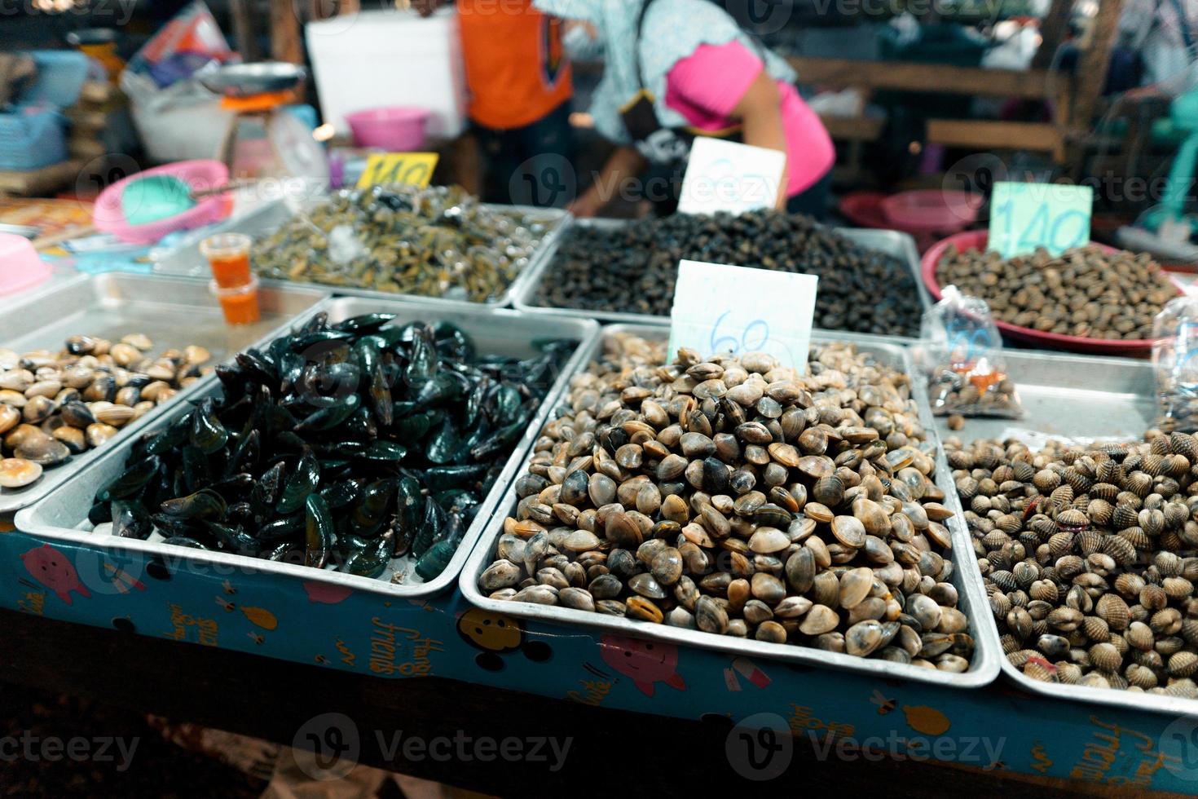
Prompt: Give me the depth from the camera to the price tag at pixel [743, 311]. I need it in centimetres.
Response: Roughly 74.0cm

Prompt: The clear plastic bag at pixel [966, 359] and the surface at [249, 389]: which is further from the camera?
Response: The clear plastic bag at pixel [966, 359]

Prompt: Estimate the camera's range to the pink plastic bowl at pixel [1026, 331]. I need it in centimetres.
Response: Roughly 90.9cm

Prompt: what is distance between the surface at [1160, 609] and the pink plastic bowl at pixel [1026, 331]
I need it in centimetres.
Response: Roughly 40.7cm

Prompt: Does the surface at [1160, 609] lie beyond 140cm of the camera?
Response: No

